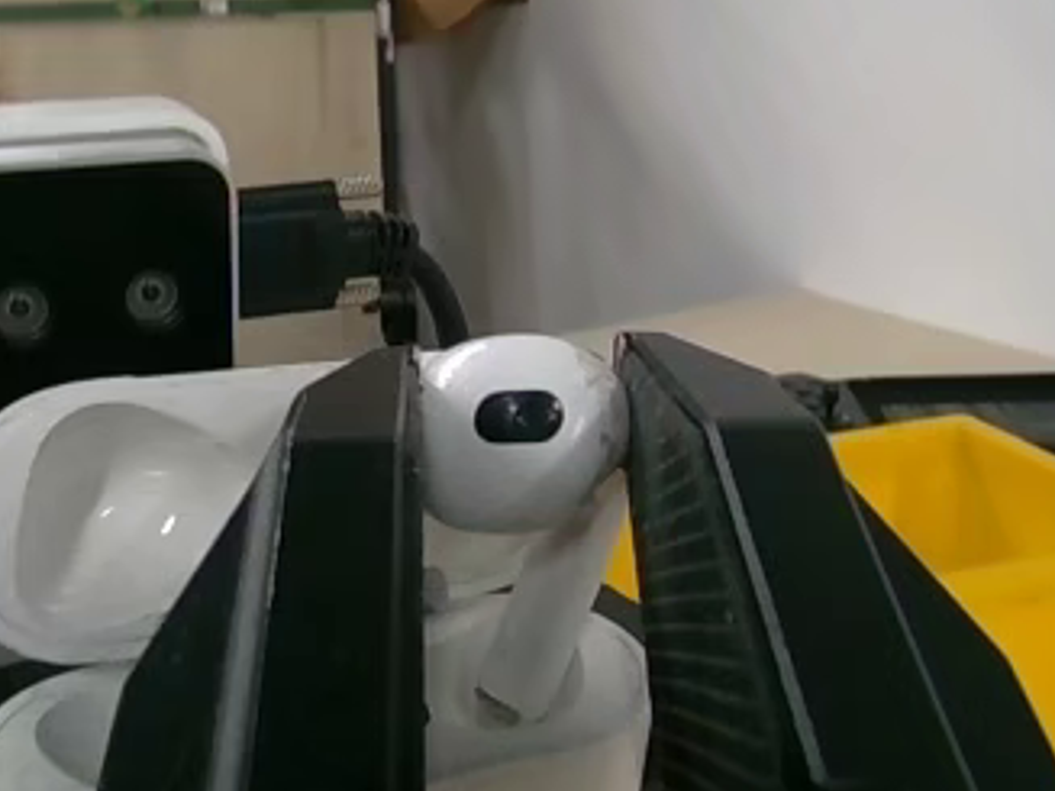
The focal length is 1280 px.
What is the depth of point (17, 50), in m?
0.999
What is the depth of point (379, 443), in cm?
7.7
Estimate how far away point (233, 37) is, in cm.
107.2
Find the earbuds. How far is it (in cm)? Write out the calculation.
Location: (527, 427)
Edge pixels: (524, 337), (524, 721)
Span in pixels = 721 - 337 = 384 px
Actual span ≈ 3.0 cm
Depth = focal length * actual span / span in pixels = 1280 * 3.0 / 384 = 10.0 cm
